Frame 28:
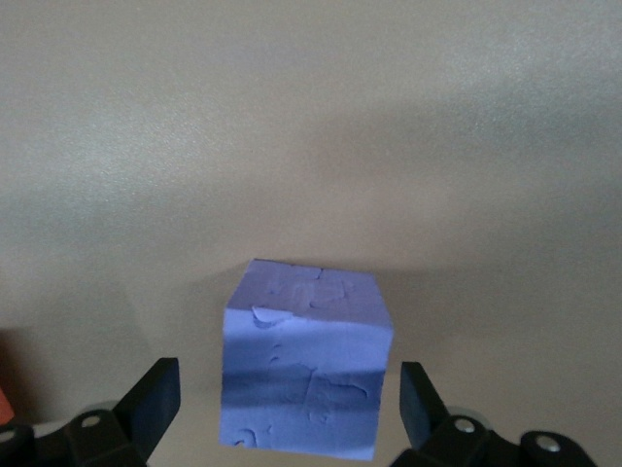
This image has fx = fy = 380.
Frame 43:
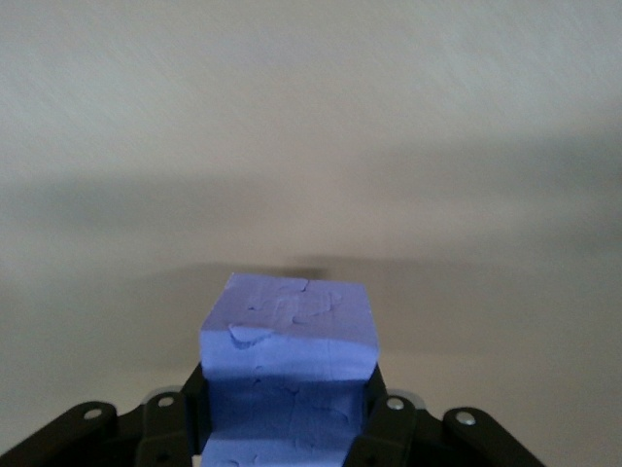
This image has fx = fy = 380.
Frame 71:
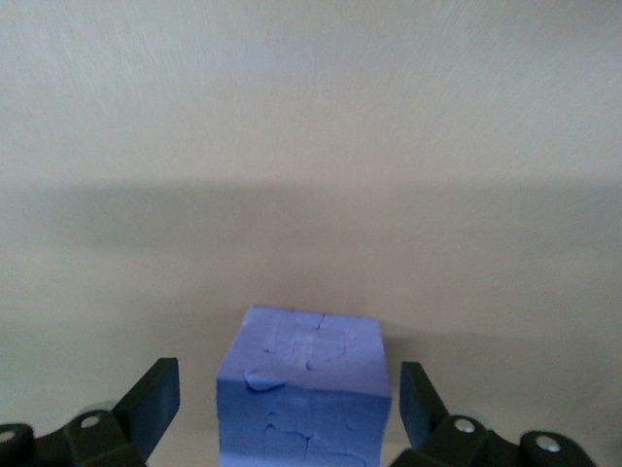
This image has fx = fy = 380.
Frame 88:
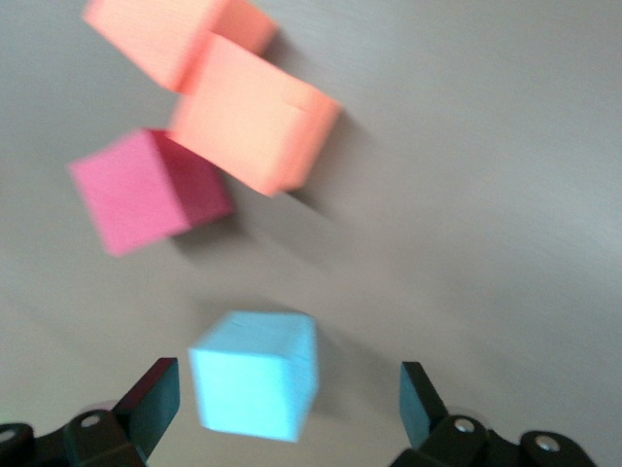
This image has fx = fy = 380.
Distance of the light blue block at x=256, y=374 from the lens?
8.9 inches
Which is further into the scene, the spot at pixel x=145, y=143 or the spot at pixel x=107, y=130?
the spot at pixel x=107, y=130
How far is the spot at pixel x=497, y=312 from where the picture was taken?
9.5 inches
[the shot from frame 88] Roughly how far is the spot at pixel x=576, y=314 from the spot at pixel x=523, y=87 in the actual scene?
5.5 inches
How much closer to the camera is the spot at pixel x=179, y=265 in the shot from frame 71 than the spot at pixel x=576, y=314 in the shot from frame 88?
2.0 inches
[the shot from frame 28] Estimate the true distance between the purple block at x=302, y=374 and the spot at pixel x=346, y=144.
4.0 inches
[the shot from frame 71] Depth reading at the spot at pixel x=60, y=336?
7.8 inches
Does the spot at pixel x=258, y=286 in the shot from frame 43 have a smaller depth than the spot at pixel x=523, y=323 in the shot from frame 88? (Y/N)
Y
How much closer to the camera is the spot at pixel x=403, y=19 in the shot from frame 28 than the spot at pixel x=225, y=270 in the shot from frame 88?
4.8 inches
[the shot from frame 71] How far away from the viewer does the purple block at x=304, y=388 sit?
5.0 inches
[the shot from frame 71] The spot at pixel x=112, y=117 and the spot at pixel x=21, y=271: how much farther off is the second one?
1.1 inches
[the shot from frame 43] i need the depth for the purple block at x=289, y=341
4.9 inches
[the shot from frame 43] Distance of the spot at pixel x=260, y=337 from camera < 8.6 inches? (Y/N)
Y
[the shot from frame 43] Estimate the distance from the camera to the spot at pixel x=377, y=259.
8.7 inches
